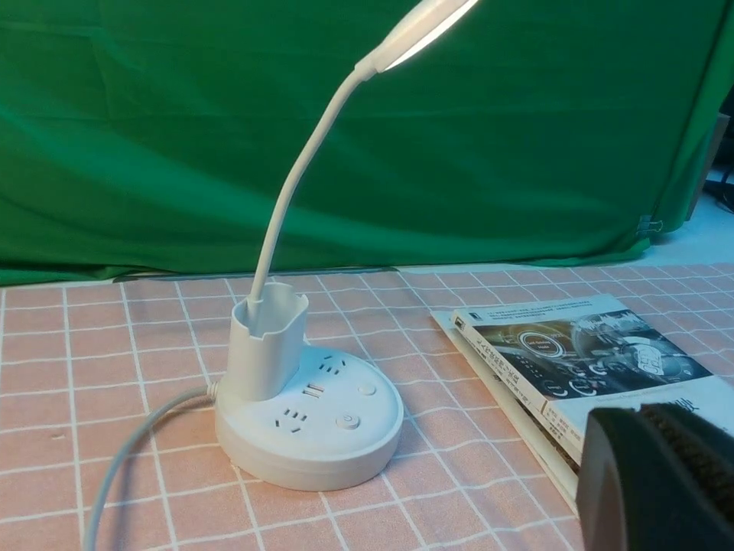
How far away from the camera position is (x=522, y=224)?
0.798 metres

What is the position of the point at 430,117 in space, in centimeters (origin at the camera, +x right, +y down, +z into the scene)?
(6.5, -16.0, 70.1)

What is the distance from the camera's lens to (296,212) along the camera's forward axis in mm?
707

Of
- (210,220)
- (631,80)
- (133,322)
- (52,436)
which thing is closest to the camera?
(52,436)

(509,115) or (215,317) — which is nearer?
(215,317)

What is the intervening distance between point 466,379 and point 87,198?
372 mm

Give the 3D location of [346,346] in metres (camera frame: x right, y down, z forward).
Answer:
(-0.018, 0.062, 0.606)

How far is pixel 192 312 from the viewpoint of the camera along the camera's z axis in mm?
620

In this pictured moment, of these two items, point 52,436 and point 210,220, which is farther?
point 210,220

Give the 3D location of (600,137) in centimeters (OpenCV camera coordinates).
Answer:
(26.1, -15.4, 77.2)

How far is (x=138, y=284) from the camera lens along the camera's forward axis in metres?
0.652

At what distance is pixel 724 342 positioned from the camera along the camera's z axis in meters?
0.717

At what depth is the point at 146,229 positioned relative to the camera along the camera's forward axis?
65.6cm

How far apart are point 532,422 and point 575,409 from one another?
0.039 m

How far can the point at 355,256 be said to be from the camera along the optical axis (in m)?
0.741

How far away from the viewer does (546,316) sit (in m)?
0.610

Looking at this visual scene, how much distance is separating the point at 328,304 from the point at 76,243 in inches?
9.39

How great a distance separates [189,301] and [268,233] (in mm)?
213

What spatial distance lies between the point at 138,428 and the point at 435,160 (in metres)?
0.409

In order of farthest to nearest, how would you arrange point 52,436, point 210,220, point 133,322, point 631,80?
point 631,80 > point 210,220 > point 133,322 > point 52,436

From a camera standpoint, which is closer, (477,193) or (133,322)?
(133,322)

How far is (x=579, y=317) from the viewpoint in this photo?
24.46 inches

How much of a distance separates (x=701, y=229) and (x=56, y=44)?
2.953 ft
